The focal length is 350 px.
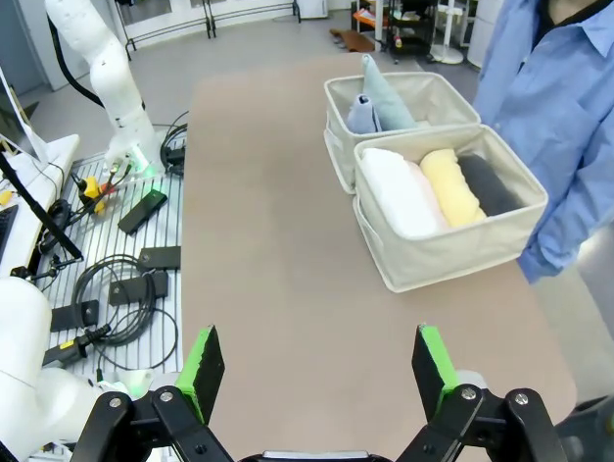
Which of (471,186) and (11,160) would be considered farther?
(11,160)

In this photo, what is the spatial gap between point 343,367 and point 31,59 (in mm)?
5191

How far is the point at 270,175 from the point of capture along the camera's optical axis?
0.746 m

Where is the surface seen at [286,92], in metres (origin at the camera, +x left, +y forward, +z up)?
(0.059, 0.960, 0.393)

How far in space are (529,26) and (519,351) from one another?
2.037 feet

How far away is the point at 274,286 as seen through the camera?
1.904 ft

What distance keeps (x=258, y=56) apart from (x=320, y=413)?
340.1 centimetres

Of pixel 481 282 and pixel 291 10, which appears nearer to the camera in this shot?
pixel 481 282

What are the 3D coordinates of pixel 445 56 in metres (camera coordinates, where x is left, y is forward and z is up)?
(-1.279, 2.870, 1.631)

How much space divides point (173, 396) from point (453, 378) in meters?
0.083

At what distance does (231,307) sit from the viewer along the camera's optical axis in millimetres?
561

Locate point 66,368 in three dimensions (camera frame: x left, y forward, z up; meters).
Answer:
(0.537, 0.619, -0.301)

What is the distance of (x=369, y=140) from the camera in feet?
1.913

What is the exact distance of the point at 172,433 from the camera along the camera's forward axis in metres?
0.076

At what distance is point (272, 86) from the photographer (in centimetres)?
98.9

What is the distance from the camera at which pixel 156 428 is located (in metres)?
0.086

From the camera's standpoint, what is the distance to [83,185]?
2.854 feet

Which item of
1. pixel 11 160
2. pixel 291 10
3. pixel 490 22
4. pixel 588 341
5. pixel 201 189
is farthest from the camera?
pixel 291 10

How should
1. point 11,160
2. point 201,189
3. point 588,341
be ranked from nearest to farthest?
point 201,189 → point 11,160 → point 588,341

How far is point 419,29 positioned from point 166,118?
2380mm

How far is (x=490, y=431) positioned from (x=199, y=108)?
1.025 m

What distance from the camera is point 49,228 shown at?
61.5cm

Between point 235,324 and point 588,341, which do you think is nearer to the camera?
point 235,324
